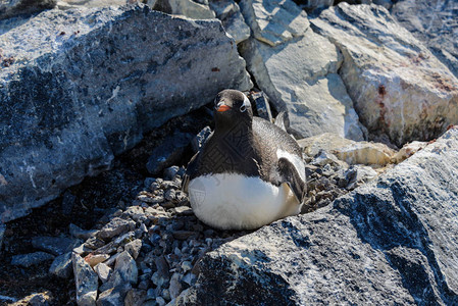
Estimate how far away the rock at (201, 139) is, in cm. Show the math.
Endpoints: (209, 126), (192, 149)
True span ≈ 34.1 cm
Apparent span = sqrt((209 - 192)^2 + (149 - 126)^2) = 29 px
Focal length ≈ 490 px
Depth = focal length * true span / apparent span = 490 * 34.1 / 29 = 576.2 cm
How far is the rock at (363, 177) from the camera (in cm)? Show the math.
Endpoints: (344, 187), (376, 170)
True span ≈ 37.6 cm
Apparent span = sqrt((376 - 344)^2 + (187 - 170)^2) = 36 px
Depth = focal length * true span / apparent span = 490 * 37.6 / 36 = 511.8 cm
